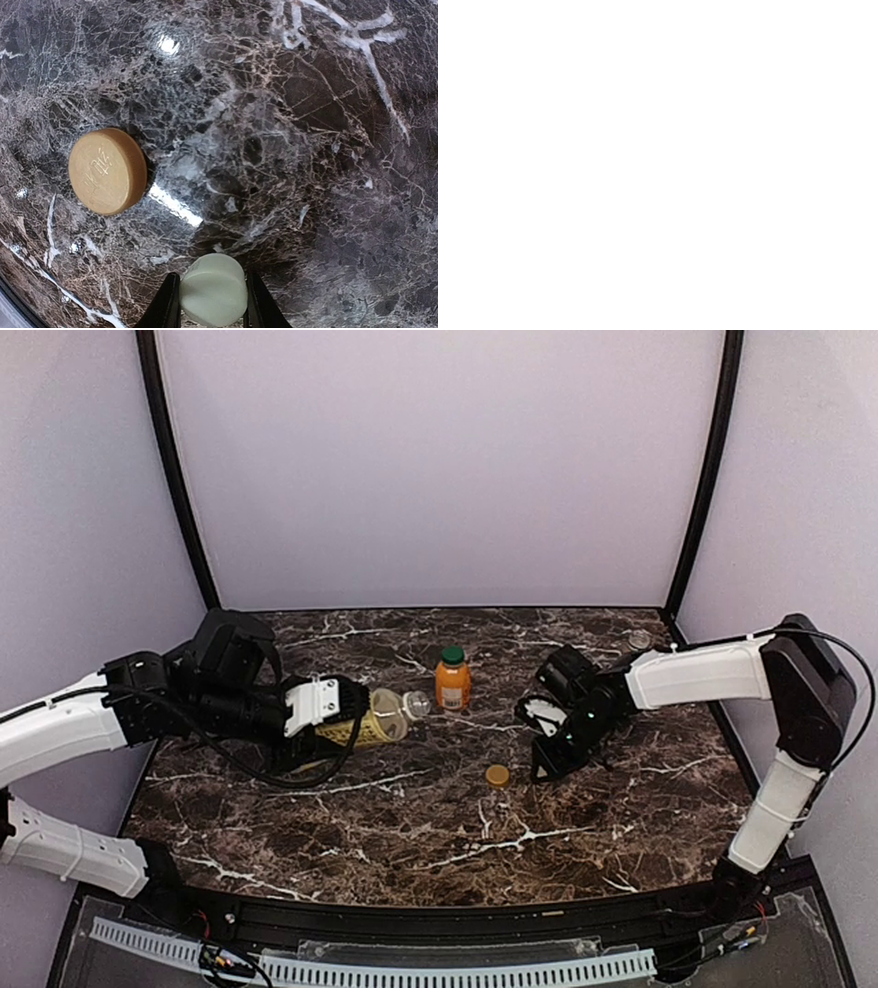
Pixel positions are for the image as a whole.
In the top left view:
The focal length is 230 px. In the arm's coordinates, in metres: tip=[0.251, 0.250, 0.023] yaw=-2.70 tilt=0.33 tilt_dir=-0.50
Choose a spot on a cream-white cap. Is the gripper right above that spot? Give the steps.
Cream-white cap: pixel (213, 288)
Spot straight below the gripper: (213, 283)
Error right in the image ≈ 0.002 m
Error up in the image ≈ 0.007 m (as if seen from straight overhead; perspective puts the point's pixel below the landing spot)
Image right, in the arm's axes = (cos(yaw), sin(yaw)) = (cos(-2.70), sin(-2.70)) = (-0.904, -0.427)
Image up, in the arm's axes = (-sin(yaw), cos(yaw)) = (0.427, -0.904)
Move = error right × image right + error up × image up = 0.002 × (-0.904, -0.427) + 0.007 × (0.427, -0.904) = (0.001, -0.007) m
Goal = tip + move = (0.251, 0.250) + (0.001, -0.007) = (0.252, 0.243) m
Length of the move = √(0.001² + (-0.007)²) = 0.007 m
Lined up (within 0.02 m)? 0.007 < 0.02, so yes
